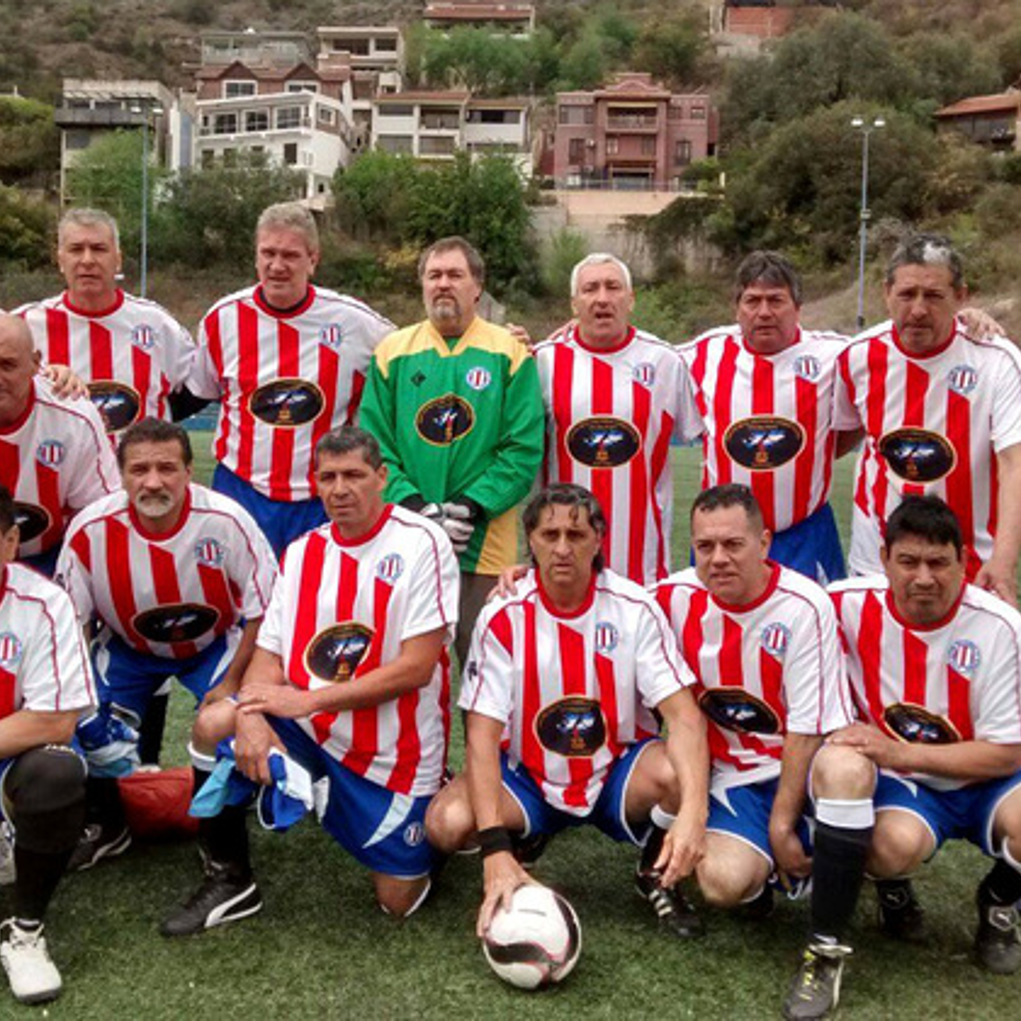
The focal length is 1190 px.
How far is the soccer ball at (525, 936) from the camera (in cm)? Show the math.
Opposite edges: (530, 882), (530, 991)
True span ≈ 27.2 cm
Apparent span = 991 - 882 = 109 px
Distance from the camera = focal length * true span / apparent span = 1190 * 27.2 / 109 = 297.0 cm
